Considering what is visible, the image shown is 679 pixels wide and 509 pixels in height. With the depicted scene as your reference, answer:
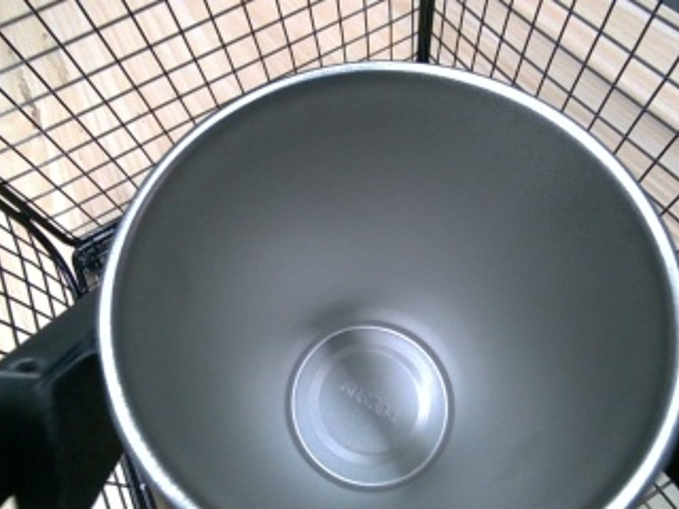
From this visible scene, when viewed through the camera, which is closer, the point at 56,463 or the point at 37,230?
the point at 56,463

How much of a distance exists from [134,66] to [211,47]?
1.87 inches

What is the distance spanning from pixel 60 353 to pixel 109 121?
23.5 centimetres

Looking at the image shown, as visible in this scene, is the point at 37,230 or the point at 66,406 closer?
the point at 66,406

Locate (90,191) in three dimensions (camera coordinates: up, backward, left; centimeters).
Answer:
(3.2, -23.2, 12.9)

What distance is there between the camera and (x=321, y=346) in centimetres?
10.7

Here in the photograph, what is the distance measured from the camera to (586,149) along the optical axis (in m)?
0.065

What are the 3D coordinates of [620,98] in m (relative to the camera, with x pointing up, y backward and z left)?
(0.075, -0.224, -0.135)

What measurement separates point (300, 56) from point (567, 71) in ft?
0.463

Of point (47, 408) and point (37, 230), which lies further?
point (37, 230)

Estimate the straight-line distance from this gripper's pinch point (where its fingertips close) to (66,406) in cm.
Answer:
6.9

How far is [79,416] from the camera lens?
0.060 meters

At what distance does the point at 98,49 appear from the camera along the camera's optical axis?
28.6 centimetres

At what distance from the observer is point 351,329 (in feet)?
0.353

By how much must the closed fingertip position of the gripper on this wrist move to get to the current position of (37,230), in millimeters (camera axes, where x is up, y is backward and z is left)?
(19, -81, 136)

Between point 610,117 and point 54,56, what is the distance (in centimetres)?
32.4

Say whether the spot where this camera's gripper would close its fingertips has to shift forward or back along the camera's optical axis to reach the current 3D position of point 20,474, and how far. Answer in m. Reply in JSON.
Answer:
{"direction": "back", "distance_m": 0.057}

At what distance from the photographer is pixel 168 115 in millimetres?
252

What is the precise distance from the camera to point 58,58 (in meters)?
0.286

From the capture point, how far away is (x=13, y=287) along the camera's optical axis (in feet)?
0.695

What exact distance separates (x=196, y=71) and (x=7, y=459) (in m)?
0.253

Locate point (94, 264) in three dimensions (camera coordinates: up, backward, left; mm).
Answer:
(-4, -206, 112)

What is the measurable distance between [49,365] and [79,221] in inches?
7.68

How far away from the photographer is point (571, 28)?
24.9 centimetres
